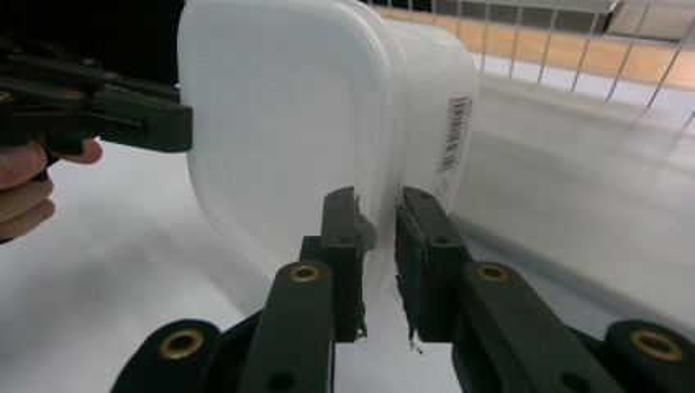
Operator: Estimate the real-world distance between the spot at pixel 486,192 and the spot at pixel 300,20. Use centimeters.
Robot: About 16.9 centimeters
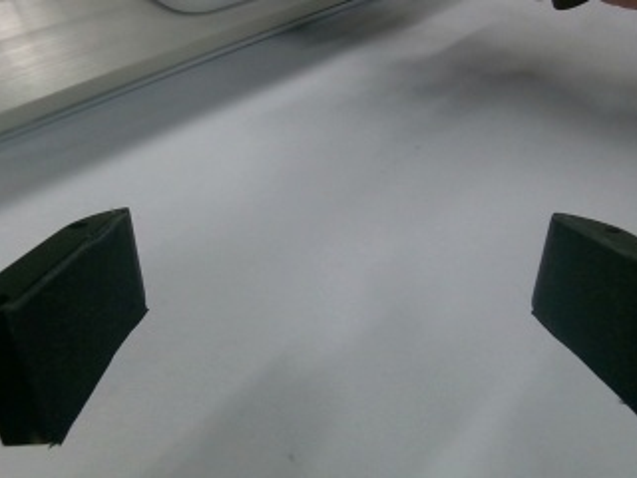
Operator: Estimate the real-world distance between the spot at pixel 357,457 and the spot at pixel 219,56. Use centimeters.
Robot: About 23.5 centimeters
